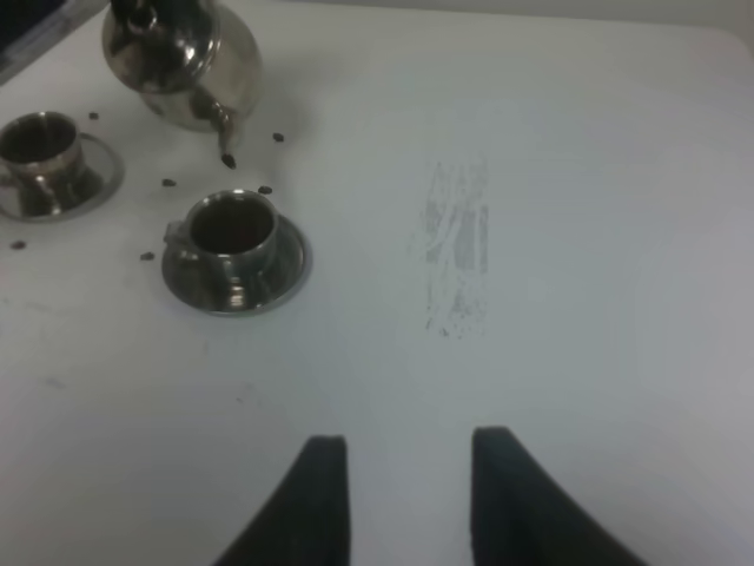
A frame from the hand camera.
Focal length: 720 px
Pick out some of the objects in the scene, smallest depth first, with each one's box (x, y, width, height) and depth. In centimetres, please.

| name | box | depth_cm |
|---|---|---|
| metal saucer | [161, 216, 149, 100] | 46.4 |
| metal cup | [165, 189, 114, 101] | 46.7 |
| metal cup | [0, 112, 93, 105] | 51.7 |
| metal saucer | [0, 133, 125, 90] | 53.6 |

